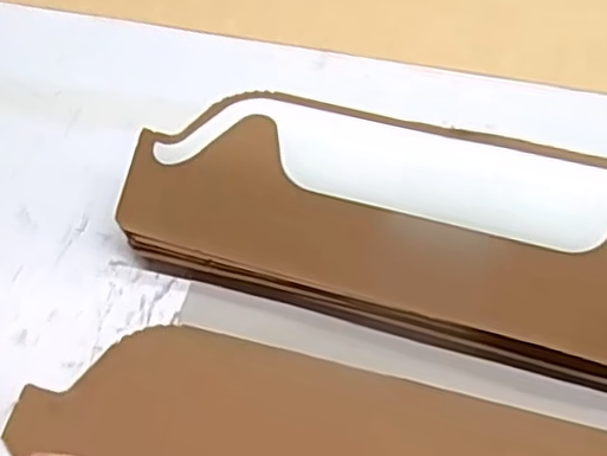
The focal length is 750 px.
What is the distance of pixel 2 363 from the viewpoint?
0.469 meters

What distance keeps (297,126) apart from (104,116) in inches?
6.70

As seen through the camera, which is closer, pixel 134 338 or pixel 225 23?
pixel 134 338

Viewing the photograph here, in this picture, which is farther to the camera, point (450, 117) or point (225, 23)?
point (225, 23)

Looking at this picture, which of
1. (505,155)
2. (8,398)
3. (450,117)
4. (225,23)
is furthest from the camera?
(225,23)

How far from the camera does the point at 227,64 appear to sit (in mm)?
611

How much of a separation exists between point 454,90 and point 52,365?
1.200 feet

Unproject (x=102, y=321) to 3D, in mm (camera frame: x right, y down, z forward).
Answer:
(-133, 61, 492)

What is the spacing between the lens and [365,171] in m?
0.513

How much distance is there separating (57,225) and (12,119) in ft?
0.402

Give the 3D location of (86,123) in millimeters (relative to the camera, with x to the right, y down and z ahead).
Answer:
(-176, -84, 584)

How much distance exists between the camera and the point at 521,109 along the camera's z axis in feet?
1.944

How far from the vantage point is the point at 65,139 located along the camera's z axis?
1.883 feet

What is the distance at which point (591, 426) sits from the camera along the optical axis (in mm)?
465

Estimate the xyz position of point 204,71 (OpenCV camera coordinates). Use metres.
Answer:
(-0.083, -0.130, 0.605)

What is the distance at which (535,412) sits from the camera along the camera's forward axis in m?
0.476

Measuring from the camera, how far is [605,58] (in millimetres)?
629

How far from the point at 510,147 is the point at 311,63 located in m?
0.186

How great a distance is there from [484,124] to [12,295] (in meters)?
0.366

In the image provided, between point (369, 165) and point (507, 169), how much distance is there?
88 mm

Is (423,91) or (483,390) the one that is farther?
(423,91)

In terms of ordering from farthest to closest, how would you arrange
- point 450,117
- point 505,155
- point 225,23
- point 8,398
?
point 225,23, point 450,117, point 505,155, point 8,398

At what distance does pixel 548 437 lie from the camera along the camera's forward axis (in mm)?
471
